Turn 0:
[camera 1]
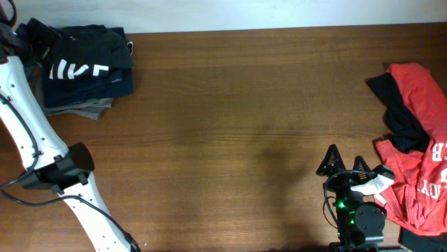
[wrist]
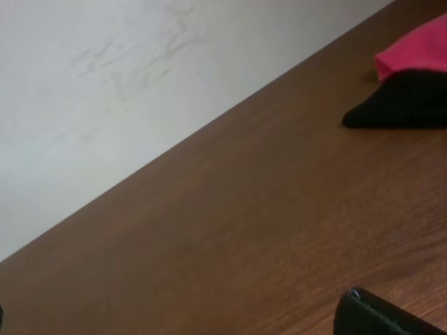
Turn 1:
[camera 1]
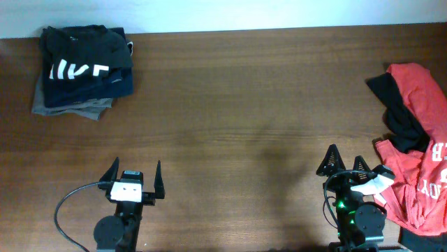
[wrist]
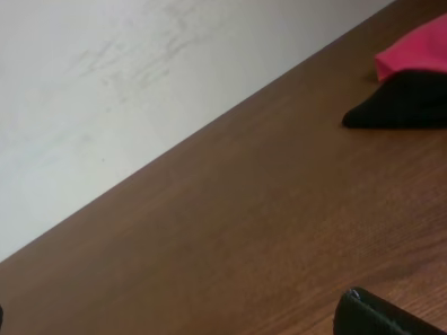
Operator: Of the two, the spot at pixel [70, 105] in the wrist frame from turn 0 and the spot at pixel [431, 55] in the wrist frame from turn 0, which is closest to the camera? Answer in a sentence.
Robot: The nearer to the camera, of the spot at pixel [70, 105] in the wrist frame from turn 0 and the spot at pixel [431, 55] in the wrist frame from turn 0, is the spot at pixel [431, 55] in the wrist frame from turn 0.
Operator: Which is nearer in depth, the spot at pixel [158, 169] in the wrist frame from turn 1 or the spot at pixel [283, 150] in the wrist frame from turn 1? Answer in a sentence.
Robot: The nearer to the camera, of the spot at pixel [158, 169] in the wrist frame from turn 1 and the spot at pixel [283, 150] in the wrist frame from turn 1, is the spot at pixel [283, 150] in the wrist frame from turn 1.
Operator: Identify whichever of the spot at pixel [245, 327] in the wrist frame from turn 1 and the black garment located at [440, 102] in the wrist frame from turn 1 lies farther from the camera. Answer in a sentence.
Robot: Comparing the black garment located at [440, 102] in the wrist frame from turn 1 and the spot at pixel [245, 327] in the wrist frame from turn 1, the more distant object is the black garment located at [440, 102] in the wrist frame from turn 1.
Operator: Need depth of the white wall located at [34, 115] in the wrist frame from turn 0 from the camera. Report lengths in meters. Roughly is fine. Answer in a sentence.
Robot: Seen from the camera, the white wall located at [34, 115] in the wrist frame from turn 0 lies at a depth of 0.54 metres.
